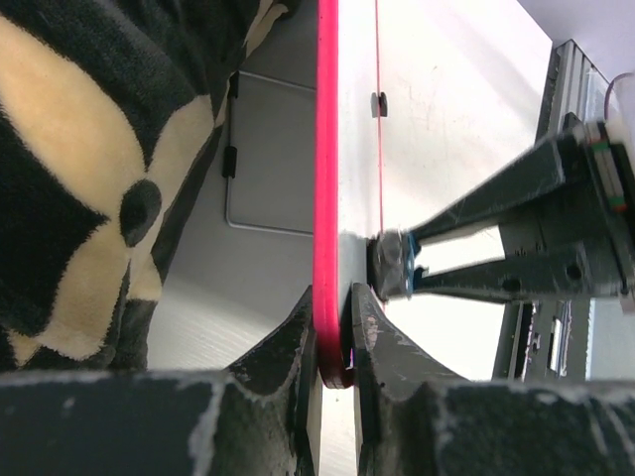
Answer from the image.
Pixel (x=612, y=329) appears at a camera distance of 24 in.
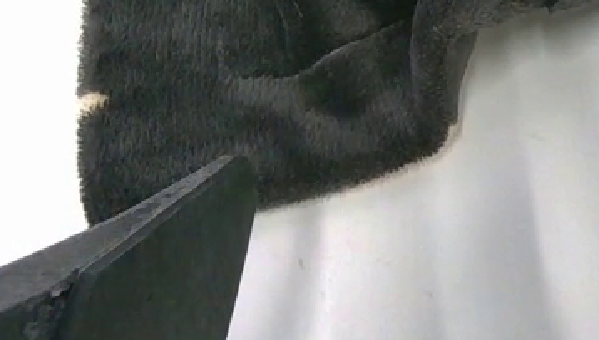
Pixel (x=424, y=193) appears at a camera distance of 8 in.
